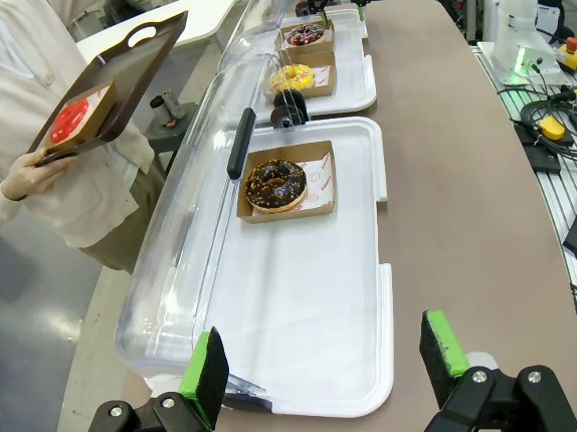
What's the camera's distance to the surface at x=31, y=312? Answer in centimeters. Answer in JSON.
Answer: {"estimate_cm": 167.4}
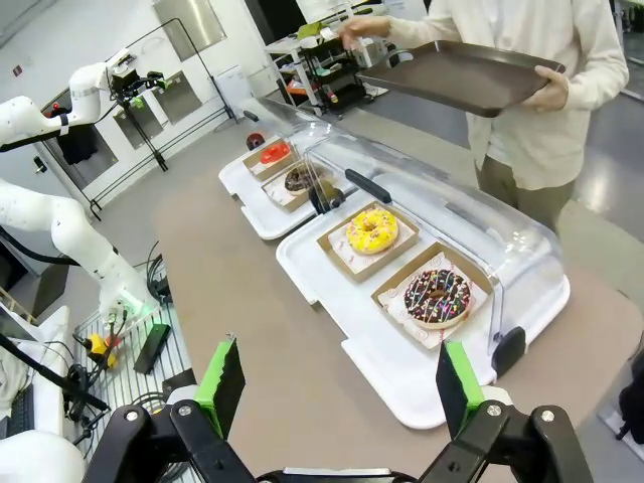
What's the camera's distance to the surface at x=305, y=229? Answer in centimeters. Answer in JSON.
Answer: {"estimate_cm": 71.5}
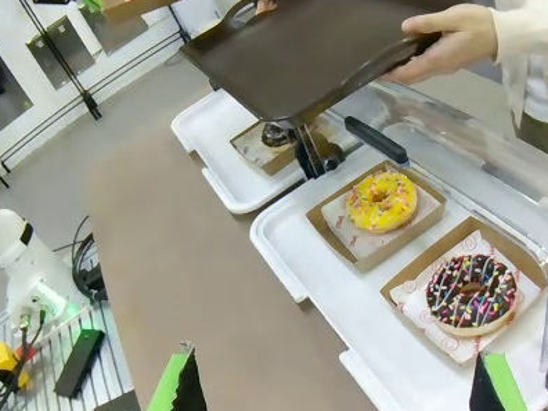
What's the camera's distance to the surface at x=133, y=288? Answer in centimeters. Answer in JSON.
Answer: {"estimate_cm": 76.8}
